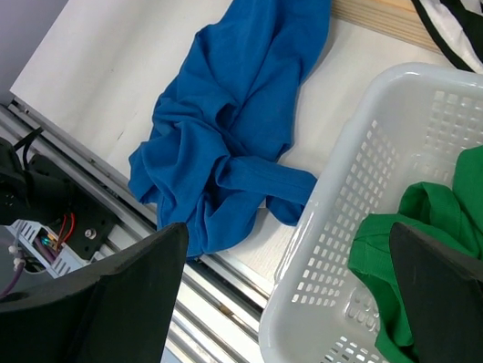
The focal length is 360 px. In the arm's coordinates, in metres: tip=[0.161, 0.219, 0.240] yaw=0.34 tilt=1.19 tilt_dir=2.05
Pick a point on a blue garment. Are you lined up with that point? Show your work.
Blue garment: pixel (206, 165)
Spot straight below the gripper: (356, 262)
Offset right in the image: about -0.151 m
Offset up in the image: about 0.104 m
Image right, in the arm's axes = (cos(yaw), sin(yaw)) = (cos(0.34), sin(0.34)) = (0.943, 0.333)
Image up, in the arm's axes = (-sin(yaw), cos(yaw)) = (-0.333, 0.943)
Move = offset right * image right + offset up * image up = -0.151 * (0.943, 0.333) + 0.104 * (-0.333, 0.943) = (-0.177, 0.048) m
New position = tip + move = (0.161, 0.219) + (-0.177, 0.048) = (-0.016, 0.267) m
Distance to move = sqrt((-0.177)^2 + 0.048^2) = 0.183 m
Lined up (within 0.02 m)? 0.183 >= 0.02, so no
